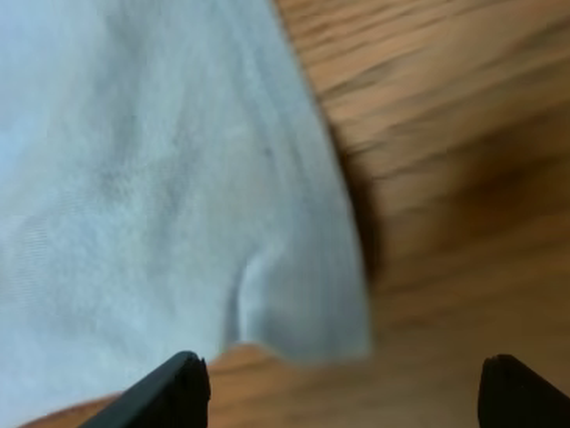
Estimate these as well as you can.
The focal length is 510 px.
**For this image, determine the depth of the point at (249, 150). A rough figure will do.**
The point at (249, 150) has a depth from the camera of 19 centimetres.

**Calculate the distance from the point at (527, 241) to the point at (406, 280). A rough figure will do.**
The straight-line distance between the point at (527, 241) and the point at (406, 280) is 4 centimetres.

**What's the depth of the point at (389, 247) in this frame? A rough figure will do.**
Judging by eye, the point at (389, 247) is 18 centimetres from the camera.

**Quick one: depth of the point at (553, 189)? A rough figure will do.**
From the lens, the point at (553, 189) is about 16 centimetres away.

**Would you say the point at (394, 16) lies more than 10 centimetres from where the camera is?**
Yep

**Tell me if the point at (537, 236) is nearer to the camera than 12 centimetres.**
Nope

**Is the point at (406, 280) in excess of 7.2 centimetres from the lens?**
Yep

